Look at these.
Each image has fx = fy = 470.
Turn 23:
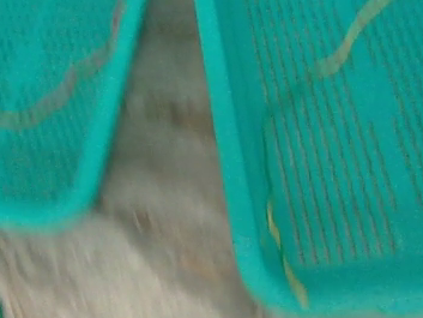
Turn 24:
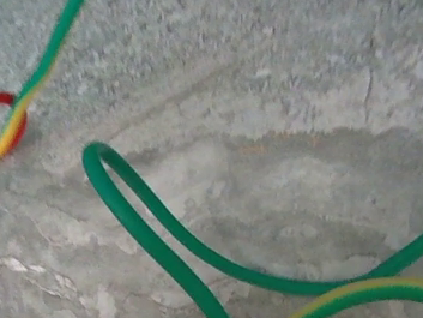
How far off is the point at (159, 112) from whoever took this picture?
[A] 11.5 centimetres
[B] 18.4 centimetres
A

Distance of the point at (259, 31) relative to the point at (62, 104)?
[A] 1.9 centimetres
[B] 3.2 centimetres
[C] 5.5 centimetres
C

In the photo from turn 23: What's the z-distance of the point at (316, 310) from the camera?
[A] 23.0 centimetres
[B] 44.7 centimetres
A

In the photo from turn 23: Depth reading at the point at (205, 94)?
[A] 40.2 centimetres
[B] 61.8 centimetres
A

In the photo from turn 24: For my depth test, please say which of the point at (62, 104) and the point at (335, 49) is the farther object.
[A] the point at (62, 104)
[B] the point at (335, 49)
A

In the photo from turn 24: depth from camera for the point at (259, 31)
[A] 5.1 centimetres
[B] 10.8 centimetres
B

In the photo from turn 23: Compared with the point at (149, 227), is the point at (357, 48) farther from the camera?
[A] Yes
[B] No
A

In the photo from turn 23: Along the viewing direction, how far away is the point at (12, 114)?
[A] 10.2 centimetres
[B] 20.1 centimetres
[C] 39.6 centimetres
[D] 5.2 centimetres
C

